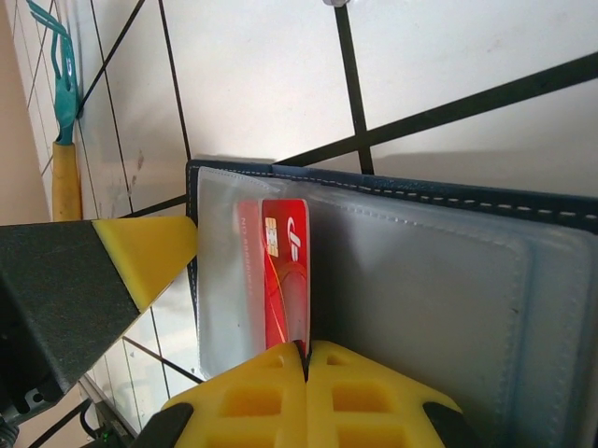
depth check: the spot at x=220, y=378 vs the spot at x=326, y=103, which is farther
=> the spot at x=326, y=103
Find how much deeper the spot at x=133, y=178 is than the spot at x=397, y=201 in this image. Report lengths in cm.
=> Close to 15.4 cm.
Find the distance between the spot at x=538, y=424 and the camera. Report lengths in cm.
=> 6.3 cm from the camera.
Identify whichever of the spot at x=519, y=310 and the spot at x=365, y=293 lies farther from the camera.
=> I think the spot at x=365, y=293.
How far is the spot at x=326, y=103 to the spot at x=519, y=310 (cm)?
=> Best guess: 6.8 cm.
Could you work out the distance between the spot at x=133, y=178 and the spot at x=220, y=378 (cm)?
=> They're about 19.6 cm apart.
